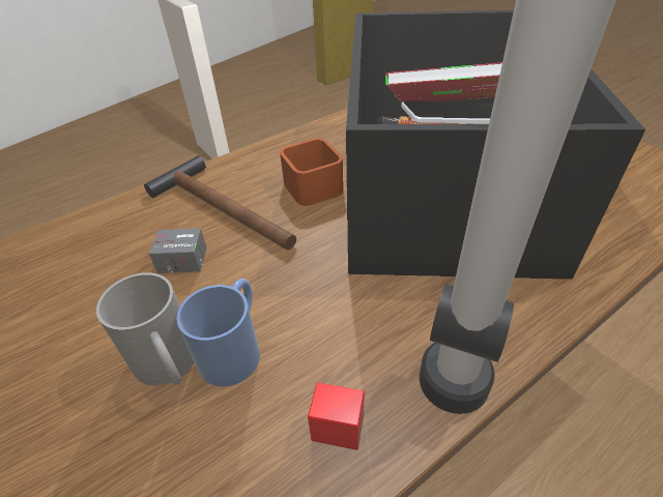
[request] Depth of the point at (x=294, y=150) from the viewer?
[reply] 0.758 m
[request] Depth of the mug at pixel (x=140, y=340) from the viewer?
[reply] 0.448 m
[request] Depth of the bin at pixel (x=316, y=179) from the viewer?
[reply] 0.709 m
[request] Depth of the hammer at pixel (x=218, y=201) from the viewer?
[reply] 0.716 m
[request] Depth of the book at pixel (x=445, y=83) from the viewer?
[reply] 0.508 m
